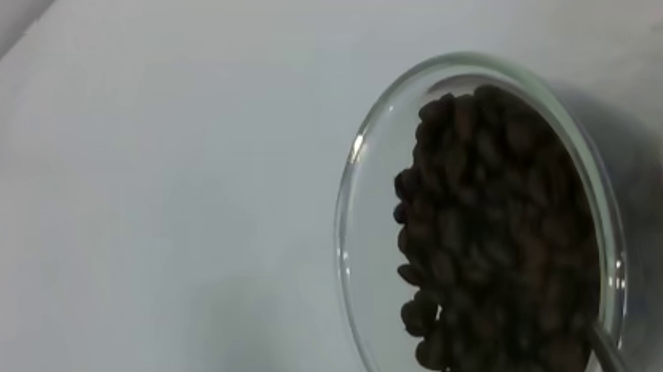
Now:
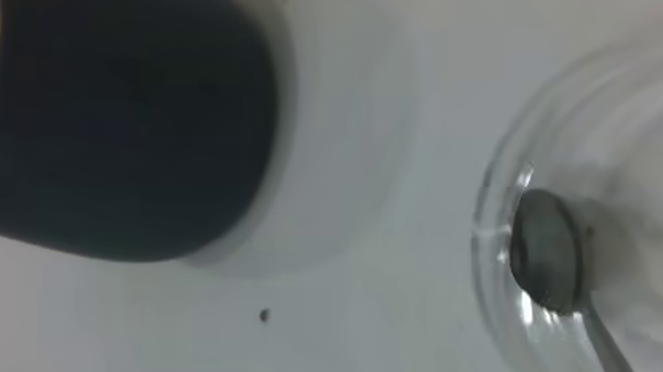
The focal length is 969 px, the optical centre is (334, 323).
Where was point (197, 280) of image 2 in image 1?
out of view
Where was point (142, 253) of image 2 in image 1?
out of view
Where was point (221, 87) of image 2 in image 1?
out of view
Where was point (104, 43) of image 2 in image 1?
out of view
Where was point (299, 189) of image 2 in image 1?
out of view
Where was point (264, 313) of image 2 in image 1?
out of view
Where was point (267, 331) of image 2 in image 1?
out of view
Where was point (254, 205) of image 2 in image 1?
out of view
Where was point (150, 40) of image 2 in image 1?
out of view
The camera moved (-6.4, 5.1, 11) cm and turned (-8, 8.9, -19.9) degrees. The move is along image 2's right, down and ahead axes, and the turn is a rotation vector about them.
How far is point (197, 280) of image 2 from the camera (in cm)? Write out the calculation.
Match in image 1: out of view, so can't triangulate
Depth by eye ≈ 31.8 cm
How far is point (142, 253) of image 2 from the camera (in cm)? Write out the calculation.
Match in image 1: out of view, so can't triangulate
Depth by eye ≈ 29.2 cm
